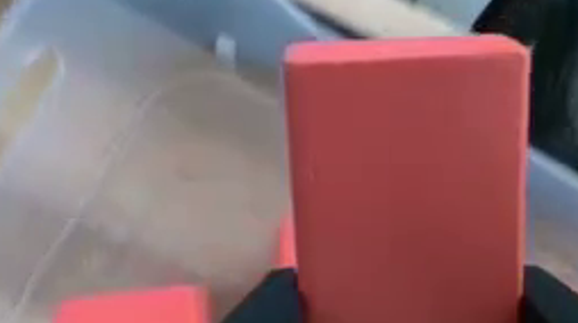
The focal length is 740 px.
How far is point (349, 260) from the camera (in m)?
0.09
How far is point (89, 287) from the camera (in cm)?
21.8
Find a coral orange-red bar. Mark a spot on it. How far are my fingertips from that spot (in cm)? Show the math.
Where the fingertips would meet: at (402, 299), depth ~ 10.9 cm
Coral orange-red bar: at (408, 251), depth ~ 9.1 cm
Forward = object depth - fingertip depth = 9.1 - 10.9 = -1.8 cm
Right of the fingertips ~ -0.1 cm
Down from the fingertips ~ -0.9 cm
Straight-line distance = sqrt(forward**2 + right**2 + down**2) = sqrt((-1.8)**2 + (-0.1)**2 + (-0.9)**2) = 2.0 cm
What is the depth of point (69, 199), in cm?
22.2
